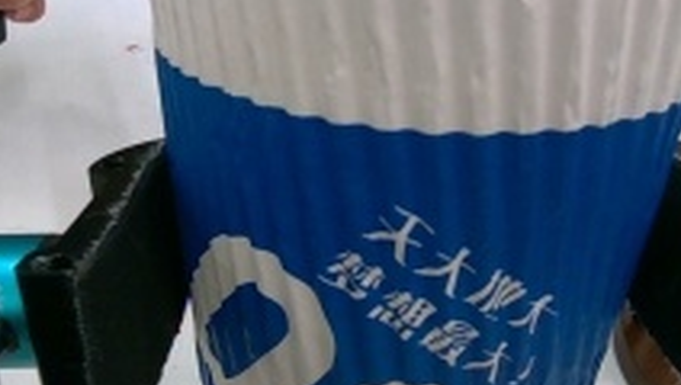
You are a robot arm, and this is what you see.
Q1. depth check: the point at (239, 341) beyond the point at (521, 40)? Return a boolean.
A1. true

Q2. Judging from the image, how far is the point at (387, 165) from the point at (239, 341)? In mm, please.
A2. 34mm

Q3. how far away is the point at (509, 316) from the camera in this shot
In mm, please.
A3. 77mm

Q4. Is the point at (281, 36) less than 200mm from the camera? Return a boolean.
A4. true

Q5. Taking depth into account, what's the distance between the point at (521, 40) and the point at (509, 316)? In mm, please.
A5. 31mm

